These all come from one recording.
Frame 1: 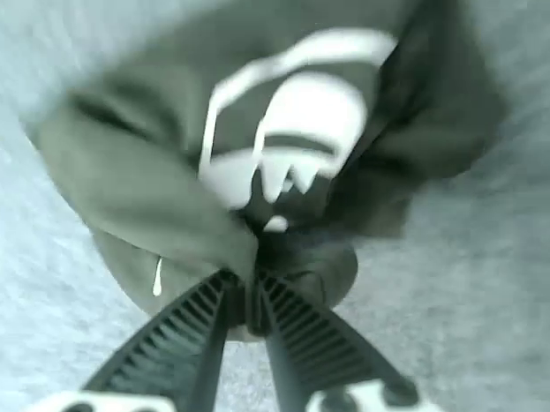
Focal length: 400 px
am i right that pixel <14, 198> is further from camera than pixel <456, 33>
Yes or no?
yes
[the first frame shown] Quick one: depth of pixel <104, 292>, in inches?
9.3 inches
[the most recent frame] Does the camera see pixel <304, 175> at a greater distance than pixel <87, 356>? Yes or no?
no
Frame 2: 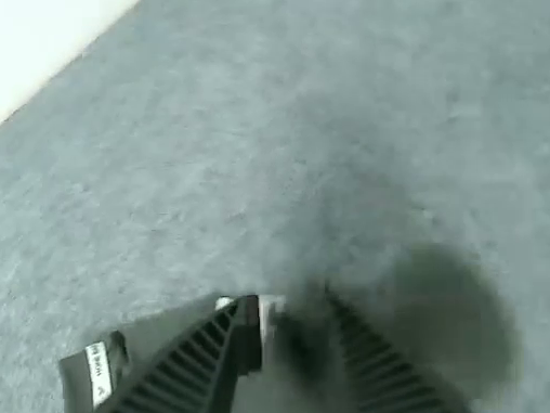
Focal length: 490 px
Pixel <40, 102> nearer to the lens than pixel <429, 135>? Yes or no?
no
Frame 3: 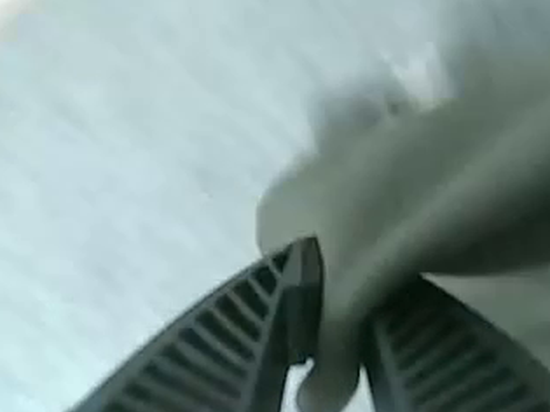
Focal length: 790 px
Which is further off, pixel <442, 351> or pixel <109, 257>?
pixel <109, 257>
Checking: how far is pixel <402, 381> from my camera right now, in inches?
3.9 inches
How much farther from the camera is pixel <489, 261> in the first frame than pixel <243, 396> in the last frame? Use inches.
3.2 inches
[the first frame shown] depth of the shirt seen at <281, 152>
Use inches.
6.1 inches
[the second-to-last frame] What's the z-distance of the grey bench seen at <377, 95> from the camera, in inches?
13.1 inches
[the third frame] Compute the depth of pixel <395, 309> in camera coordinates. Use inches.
4.6 inches
